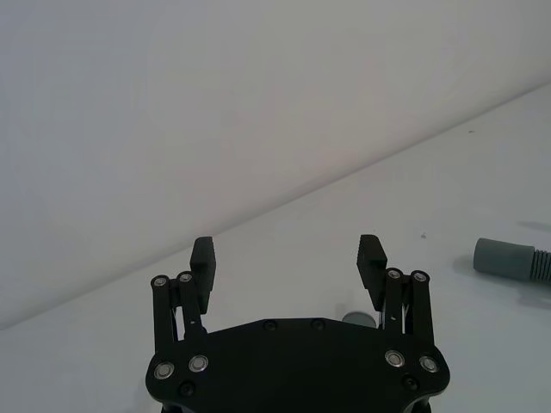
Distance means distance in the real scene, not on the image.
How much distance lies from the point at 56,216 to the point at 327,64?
344mm

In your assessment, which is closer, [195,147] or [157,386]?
[157,386]

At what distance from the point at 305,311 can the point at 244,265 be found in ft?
0.294

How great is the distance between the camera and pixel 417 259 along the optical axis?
31.8 centimetres

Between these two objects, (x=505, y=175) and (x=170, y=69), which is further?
(x=505, y=175)

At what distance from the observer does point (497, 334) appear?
24.0cm

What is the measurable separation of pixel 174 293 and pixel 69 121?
23.9 cm

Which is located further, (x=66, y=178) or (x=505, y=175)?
(x=505, y=175)

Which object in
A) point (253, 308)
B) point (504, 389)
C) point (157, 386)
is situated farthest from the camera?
point (253, 308)

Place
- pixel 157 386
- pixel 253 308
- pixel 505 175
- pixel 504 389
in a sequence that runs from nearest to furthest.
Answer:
pixel 157 386, pixel 504 389, pixel 253 308, pixel 505 175

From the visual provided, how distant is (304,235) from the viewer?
14.83 inches

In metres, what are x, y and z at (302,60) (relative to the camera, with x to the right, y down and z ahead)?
(0.033, -0.172, 0.395)

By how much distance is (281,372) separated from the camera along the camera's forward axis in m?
0.095

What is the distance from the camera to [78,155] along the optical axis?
1.027ft

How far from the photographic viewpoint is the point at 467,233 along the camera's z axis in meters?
0.342

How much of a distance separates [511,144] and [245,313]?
47.8 cm

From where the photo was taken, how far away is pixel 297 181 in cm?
46.8

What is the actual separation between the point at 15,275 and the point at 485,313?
1.383ft

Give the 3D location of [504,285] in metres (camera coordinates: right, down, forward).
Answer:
(0.189, 0.064, 0.277)

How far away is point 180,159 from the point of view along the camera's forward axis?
36.5 centimetres

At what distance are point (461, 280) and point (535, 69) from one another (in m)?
0.609

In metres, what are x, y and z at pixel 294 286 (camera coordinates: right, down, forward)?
(0.018, 0.071, 0.306)

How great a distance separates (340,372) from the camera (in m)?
0.094
